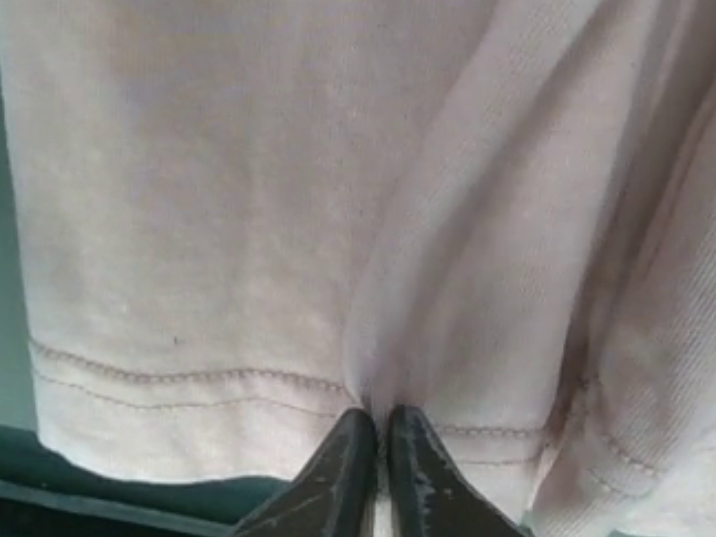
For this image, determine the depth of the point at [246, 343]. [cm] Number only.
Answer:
16.1
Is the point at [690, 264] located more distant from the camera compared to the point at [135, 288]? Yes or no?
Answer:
No
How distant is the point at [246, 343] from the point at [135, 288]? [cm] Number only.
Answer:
2.2
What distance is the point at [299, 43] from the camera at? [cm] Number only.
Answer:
13.4
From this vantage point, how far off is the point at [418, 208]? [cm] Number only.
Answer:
13.7
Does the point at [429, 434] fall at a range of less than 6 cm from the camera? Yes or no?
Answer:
No
